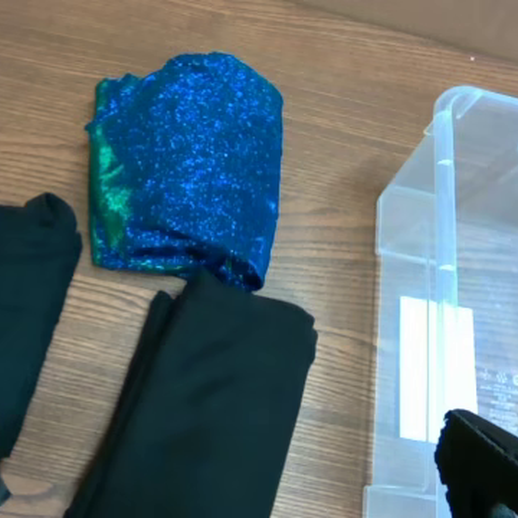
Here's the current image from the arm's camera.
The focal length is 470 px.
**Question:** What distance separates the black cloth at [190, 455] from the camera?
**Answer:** 12.5 in

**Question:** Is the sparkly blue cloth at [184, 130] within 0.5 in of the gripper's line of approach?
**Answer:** nope

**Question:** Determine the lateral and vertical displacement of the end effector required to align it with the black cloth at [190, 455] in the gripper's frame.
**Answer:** left by 0.6 in; down by 7.4 in

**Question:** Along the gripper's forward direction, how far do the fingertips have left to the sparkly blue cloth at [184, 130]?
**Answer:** 12.4 in

